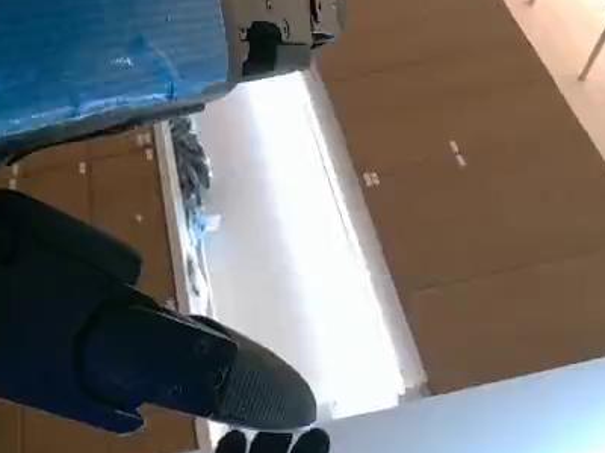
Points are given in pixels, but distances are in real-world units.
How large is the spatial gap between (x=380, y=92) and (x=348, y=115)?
167mm

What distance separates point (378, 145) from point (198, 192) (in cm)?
81.0

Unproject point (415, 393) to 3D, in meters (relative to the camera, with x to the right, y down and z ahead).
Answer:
(0.341, 0.511, 1.844)

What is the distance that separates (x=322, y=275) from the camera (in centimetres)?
231.1

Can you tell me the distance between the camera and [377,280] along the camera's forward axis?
206.1cm

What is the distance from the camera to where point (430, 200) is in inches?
82.72

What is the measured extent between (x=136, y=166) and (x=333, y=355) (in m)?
1.042

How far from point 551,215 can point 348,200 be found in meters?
0.686

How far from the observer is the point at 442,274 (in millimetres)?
1946

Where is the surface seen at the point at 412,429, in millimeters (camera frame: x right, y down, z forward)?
(189, 354, 1048)

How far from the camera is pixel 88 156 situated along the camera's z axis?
2.310 metres

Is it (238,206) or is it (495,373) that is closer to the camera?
(495,373)

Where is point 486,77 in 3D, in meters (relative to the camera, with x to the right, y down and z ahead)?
(0.710, -0.580, 2.382)

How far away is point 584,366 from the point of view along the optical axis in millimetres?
1091

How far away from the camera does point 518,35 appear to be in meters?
2.495

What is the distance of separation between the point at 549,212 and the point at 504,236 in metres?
0.183

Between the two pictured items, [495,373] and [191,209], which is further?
[191,209]

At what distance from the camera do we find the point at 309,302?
225.4cm

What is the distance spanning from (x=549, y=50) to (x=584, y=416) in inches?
92.37

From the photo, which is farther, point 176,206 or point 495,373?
point 176,206

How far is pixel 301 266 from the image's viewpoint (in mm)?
2340
